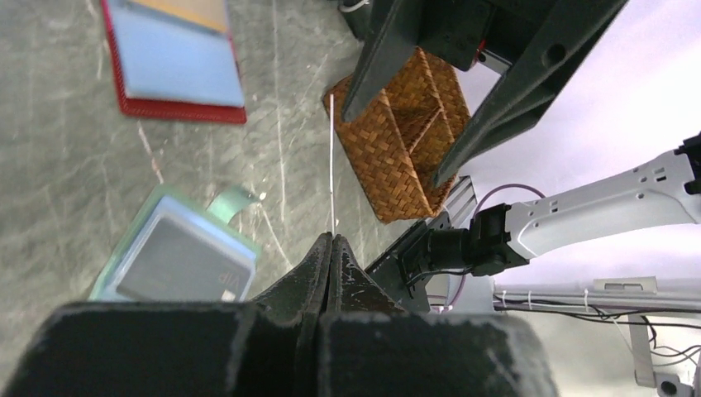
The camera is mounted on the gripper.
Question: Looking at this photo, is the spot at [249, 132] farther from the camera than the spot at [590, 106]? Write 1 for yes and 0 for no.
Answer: 0

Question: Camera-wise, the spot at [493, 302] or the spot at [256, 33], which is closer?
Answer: the spot at [256, 33]

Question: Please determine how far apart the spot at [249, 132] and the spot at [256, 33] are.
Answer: 4.2in

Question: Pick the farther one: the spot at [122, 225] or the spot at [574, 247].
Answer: the spot at [574, 247]

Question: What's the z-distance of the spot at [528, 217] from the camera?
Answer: 17.9in

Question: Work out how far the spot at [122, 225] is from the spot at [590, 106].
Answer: 29.4in

